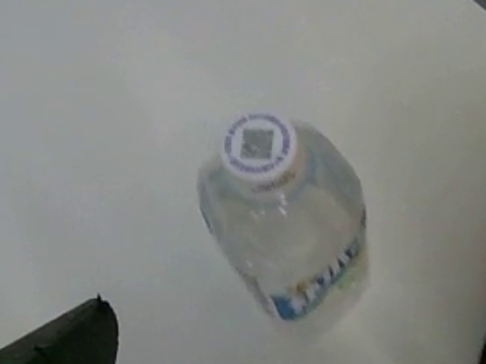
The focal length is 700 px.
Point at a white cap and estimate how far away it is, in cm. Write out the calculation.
Location: (258, 145)
Endpoints: (259, 113), (259, 191)
Apparent size = 191 − 113 = 78 px
Real size ≈ 2.9 cm
Depth = focal length × real size / apparent size = 700 × 2.9 / 78 = 26.0 cm
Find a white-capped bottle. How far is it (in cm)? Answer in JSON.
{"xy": [281, 193], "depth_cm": 25.9}
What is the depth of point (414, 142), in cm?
46.1
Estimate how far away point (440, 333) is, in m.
0.413
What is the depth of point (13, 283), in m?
0.440
